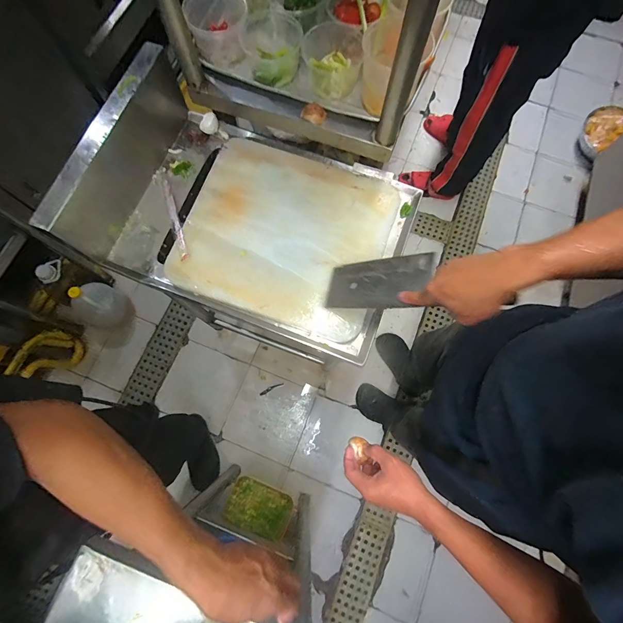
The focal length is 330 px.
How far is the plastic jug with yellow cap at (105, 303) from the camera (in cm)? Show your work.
Opposite edges: (70, 307), (133, 307)
True size: about 24.3 cm
Apparent size = 133 - 70 = 63 px
Distance from the camera = focal length * true size / apparent size = 330 * 24.3 / 63 = 127.3 cm
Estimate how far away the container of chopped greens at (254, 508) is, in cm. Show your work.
Opposite edges: (228, 497), (289, 520)
True size: about 20.8 cm
Apparent size = sqrt((289 - 228)^2 + (520 - 497)^2) = 65 px
Distance from the camera = focal length * true size / apparent size = 330 * 20.8 / 65 = 105.6 cm
